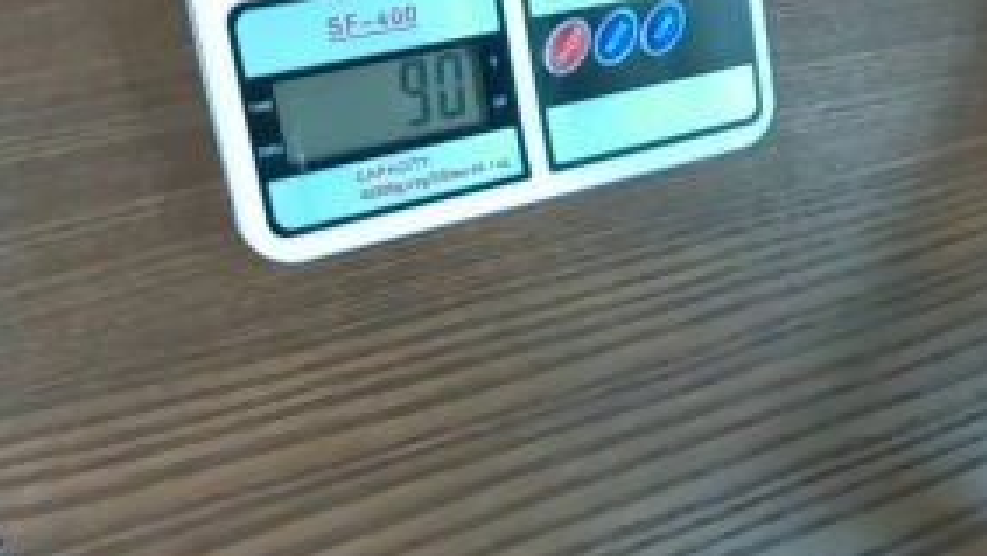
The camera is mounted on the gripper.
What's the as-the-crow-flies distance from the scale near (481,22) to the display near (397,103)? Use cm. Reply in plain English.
Looks like 2.9 centimetres.
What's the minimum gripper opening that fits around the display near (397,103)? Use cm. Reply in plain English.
2.0 centimetres
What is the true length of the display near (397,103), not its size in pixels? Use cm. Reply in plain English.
I'd put the display near (397,103) at 5.0 centimetres.
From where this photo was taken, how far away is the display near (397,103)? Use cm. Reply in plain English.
27.5 centimetres or so.
